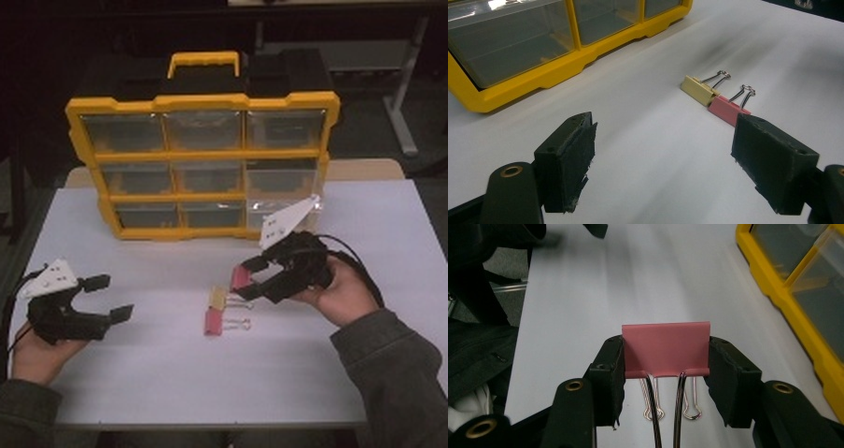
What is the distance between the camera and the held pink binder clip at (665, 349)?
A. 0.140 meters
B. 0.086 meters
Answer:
B
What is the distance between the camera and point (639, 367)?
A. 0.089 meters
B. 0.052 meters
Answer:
A
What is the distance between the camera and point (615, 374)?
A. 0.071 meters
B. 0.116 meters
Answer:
A
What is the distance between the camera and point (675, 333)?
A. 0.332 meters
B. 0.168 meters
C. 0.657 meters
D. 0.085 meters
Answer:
D
